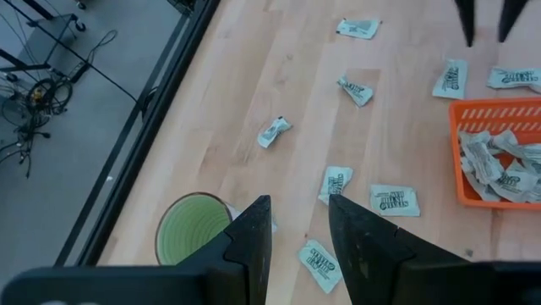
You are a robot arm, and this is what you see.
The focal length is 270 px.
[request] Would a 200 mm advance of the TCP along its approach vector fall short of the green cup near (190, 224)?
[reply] No
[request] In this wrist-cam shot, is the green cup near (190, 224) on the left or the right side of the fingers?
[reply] Left
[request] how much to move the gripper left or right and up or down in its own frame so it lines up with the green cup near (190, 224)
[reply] 93 mm left, 103 mm down
